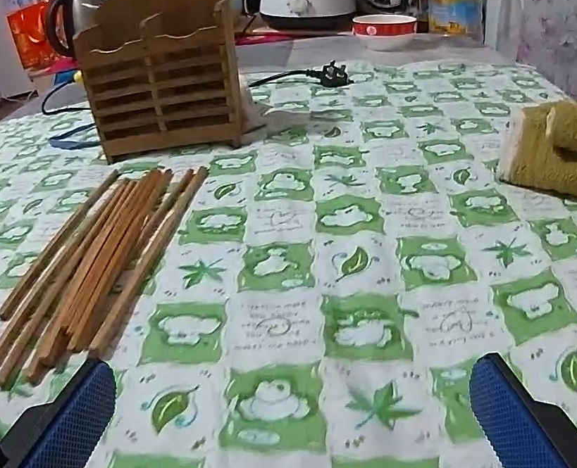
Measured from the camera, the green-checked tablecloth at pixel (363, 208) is 288 mm away.
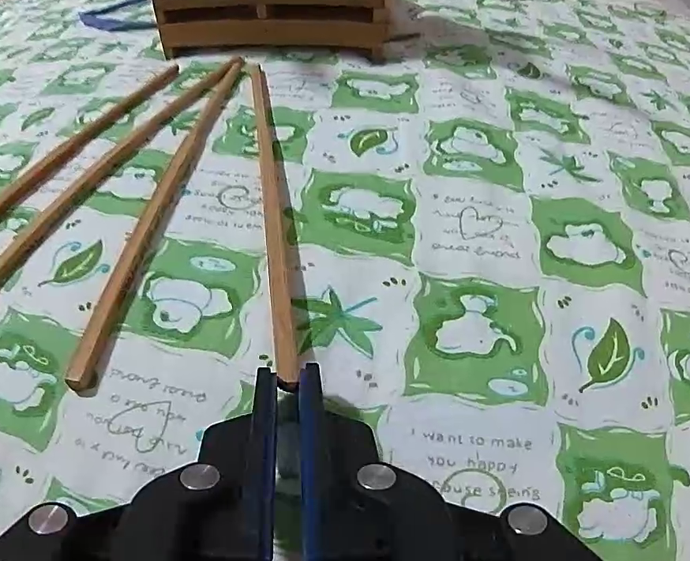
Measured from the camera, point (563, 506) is 109 mm away.
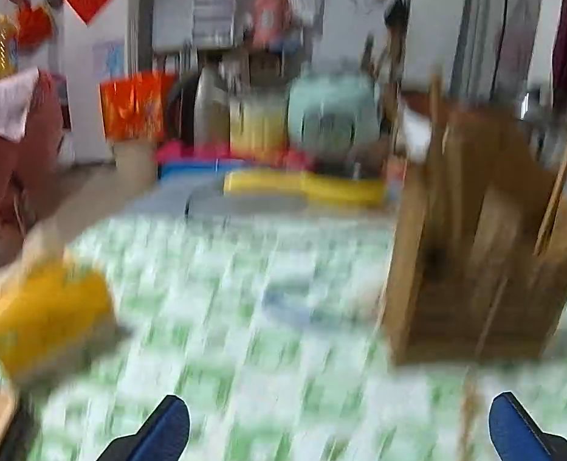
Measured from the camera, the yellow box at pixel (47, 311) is 239 mm away.
